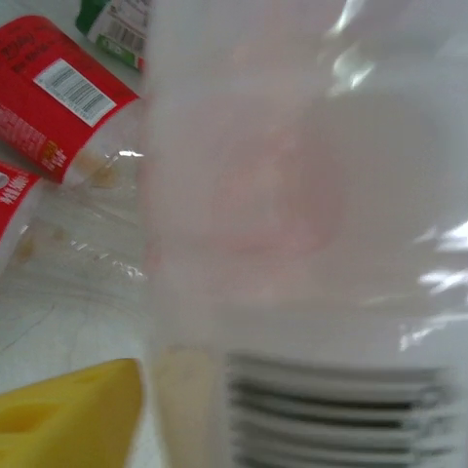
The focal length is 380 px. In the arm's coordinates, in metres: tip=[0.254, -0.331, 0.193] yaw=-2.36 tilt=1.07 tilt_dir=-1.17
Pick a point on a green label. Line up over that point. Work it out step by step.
Green label: pixel (115, 19)
Where the gripper would land: (123, 415)
Gap right in the image ≈ -0.065 m
Gap up in the image ≈ 0.234 m
Image right, in the arm's axes = (cos(yaw), sin(yaw)) = (cos(-2.36), sin(-2.36)) = (-0.710, -0.704)
Image up, in the arm's axes = (-sin(yaw), cos(yaw)) = (0.704, -0.710)
Move = gap right × image right + gap up × image up = -0.065 × (-0.710, -0.704) + 0.234 × (0.704, -0.710) = (0.211, -0.120) m
New position = tip + move = (0.254, -0.331) + (0.211, -0.120) = (0.465, -0.451) m
Length of the move = √(0.211² + (-0.120)²) = 0.243 m
Lined up already (within 0.02 m)? 0.243 ≥ 0.02, so no
